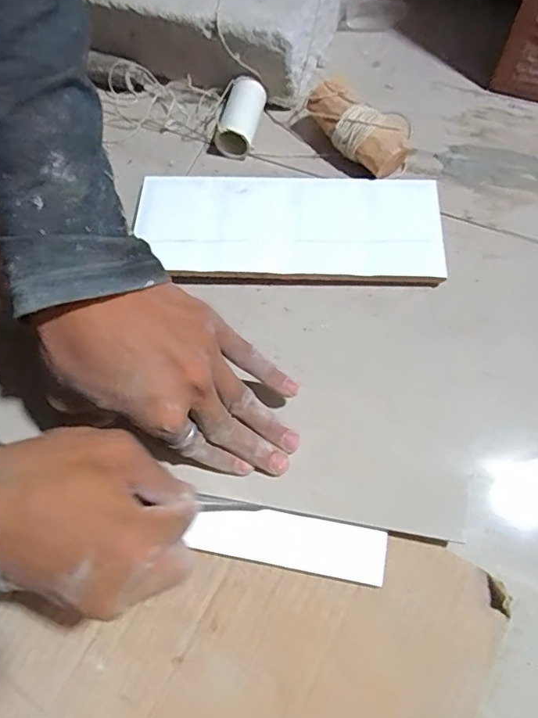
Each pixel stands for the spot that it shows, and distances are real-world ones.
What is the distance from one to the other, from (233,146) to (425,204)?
17.6 centimetres

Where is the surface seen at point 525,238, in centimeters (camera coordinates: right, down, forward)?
(21.1, -9.9, 41.9)

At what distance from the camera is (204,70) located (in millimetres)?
466

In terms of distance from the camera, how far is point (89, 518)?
0.768 feet

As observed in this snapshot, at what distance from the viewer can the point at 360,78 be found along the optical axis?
49.9 cm

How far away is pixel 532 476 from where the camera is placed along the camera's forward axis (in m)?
0.34

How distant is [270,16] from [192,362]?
31.8 cm

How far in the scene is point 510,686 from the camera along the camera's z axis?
30.8 cm

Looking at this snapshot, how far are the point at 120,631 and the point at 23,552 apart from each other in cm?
13.0

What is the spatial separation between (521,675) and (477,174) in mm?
377

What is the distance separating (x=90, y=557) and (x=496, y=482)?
0.850ft

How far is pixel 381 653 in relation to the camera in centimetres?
31.6

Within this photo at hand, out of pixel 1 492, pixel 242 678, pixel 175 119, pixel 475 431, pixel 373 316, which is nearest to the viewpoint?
pixel 1 492

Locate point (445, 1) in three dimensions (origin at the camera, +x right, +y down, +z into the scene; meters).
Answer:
(0.185, -0.374, 0.536)

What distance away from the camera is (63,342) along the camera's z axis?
275 mm

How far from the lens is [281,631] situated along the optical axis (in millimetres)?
323

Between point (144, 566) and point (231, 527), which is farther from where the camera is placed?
point (231, 527)

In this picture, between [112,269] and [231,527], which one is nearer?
[112,269]

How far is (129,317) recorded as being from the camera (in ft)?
0.92

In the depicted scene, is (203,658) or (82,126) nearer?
(82,126)

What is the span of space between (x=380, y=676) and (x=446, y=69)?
512 millimetres

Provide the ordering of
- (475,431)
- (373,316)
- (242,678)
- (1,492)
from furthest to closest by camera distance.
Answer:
1. (373,316)
2. (475,431)
3. (242,678)
4. (1,492)

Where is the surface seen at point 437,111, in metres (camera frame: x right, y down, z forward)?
(0.155, -0.227, 0.469)
